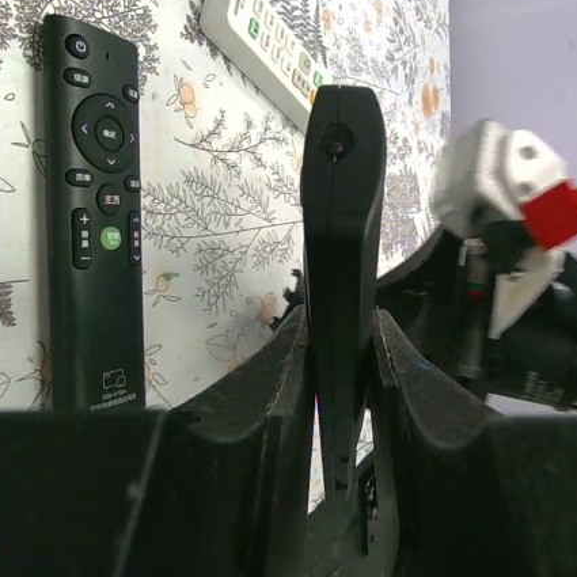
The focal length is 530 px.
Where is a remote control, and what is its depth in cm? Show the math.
Location: (91, 67)
Edge pixels: (48, 213), (140, 211)
Apparent size = √((140 − 48)² + (213 − 211)²) = 92 px
Actual size ≈ 3.4 cm
Depth = focal length × actual size / apparent size = 530 × 3.4 / 92 = 19.6 cm
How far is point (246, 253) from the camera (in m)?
0.307
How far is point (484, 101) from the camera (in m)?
0.756
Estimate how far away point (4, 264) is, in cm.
18.0
